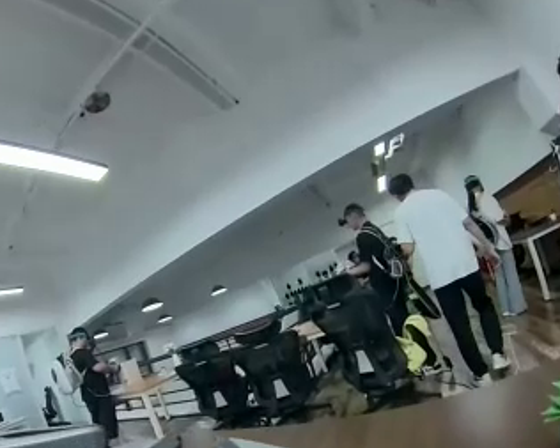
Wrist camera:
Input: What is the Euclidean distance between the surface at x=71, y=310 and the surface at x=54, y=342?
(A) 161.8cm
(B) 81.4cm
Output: B
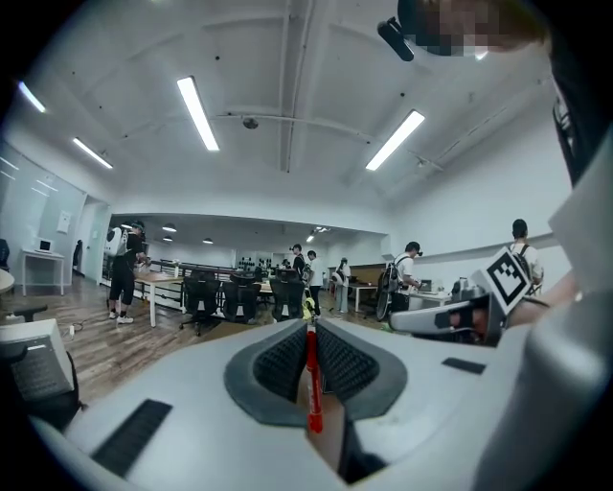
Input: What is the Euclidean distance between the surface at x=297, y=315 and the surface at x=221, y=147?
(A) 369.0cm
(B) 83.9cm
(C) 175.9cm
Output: A
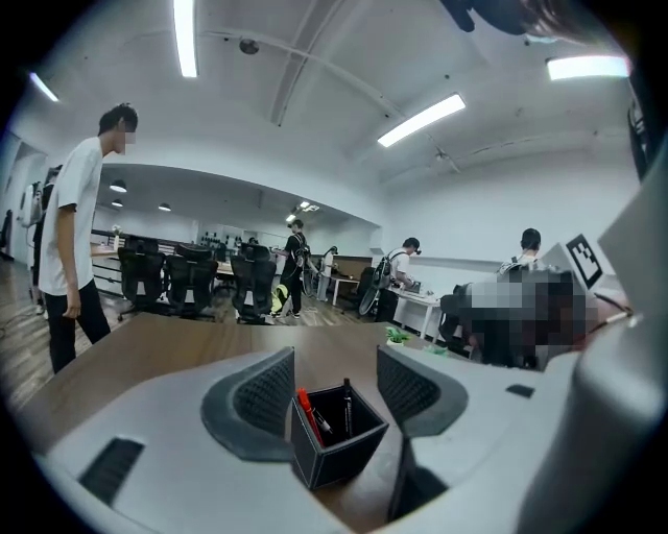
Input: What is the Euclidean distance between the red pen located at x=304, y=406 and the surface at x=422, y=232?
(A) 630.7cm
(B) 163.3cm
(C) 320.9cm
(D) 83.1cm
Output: C
